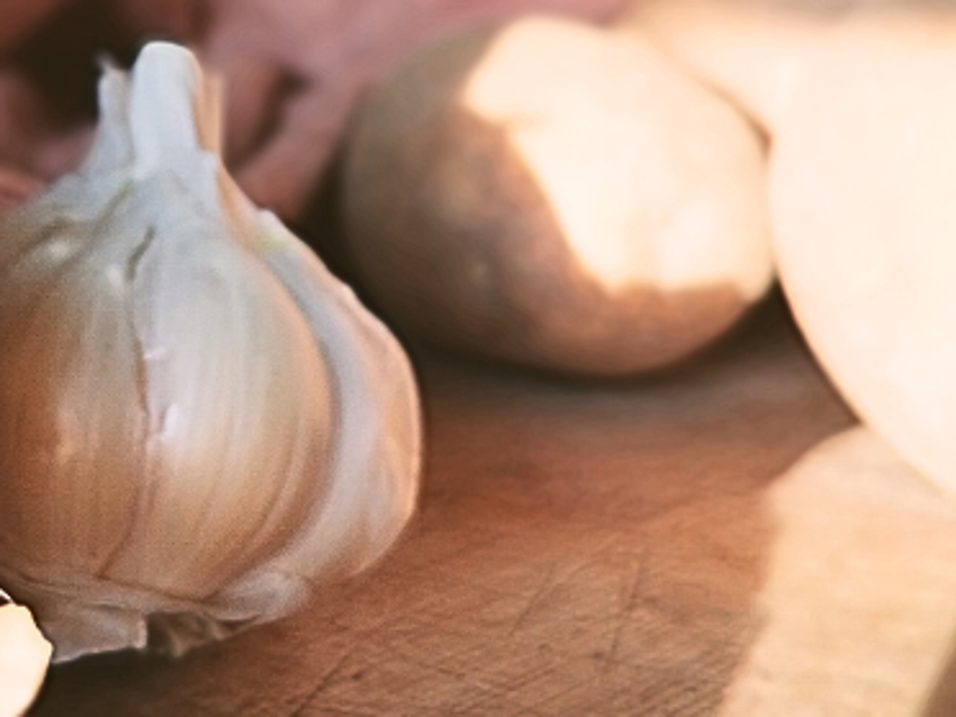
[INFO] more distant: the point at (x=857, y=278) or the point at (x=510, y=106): the point at (x=510, y=106)
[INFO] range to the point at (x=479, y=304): 0.353 m
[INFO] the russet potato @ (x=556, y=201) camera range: 0.345 m
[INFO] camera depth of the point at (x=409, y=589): 0.290 m
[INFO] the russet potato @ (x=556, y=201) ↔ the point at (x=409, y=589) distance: 0.071 m
